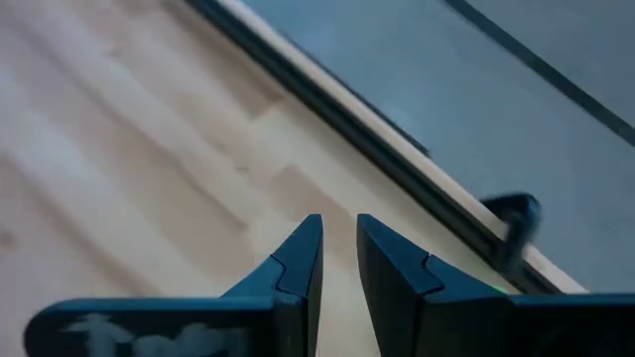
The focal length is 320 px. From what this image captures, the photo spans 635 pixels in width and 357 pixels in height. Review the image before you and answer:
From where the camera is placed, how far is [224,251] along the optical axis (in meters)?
0.293

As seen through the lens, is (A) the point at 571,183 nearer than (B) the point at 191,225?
No

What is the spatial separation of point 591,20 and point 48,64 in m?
2.054

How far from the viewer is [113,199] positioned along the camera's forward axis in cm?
29.7

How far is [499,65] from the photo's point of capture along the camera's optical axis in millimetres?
1417

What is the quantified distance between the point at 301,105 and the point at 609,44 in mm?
1862

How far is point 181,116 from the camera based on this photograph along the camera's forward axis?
1.048 ft

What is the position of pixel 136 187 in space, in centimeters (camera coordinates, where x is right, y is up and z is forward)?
(-16.7, -1.0, 30.1)

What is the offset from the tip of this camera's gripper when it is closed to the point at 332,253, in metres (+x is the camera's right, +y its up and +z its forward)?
(0.006, -0.052, 0.189)

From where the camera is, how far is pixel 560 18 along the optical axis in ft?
4.884

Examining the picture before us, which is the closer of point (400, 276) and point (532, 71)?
point (400, 276)

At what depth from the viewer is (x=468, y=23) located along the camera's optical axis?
4.776 ft

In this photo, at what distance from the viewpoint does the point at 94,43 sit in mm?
332

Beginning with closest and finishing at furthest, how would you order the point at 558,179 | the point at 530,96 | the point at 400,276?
the point at 400,276, the point at 558,179, the point at 530,96

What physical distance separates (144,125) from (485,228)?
0.339m

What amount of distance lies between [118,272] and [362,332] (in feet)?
0.726

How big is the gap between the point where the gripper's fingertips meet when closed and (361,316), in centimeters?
20.9

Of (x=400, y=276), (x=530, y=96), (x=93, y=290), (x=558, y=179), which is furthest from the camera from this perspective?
(x=530, y=96)

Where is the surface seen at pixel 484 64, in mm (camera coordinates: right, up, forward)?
(745, 493, 1413)

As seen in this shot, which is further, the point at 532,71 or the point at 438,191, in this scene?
the point at 532,71

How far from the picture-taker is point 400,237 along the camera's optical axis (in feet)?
0.283

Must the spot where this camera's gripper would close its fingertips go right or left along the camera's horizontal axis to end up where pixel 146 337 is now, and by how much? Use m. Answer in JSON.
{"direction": "left", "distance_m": 0.029}

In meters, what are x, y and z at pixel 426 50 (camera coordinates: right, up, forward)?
(0.485, 0.555, 1.408)

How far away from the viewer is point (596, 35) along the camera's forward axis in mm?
1483

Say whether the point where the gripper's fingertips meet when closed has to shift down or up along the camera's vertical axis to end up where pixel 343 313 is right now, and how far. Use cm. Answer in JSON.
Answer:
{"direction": "down", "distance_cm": 10.3}

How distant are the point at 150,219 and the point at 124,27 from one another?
20.8 centimetres

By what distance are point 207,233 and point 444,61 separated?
140.2 cm
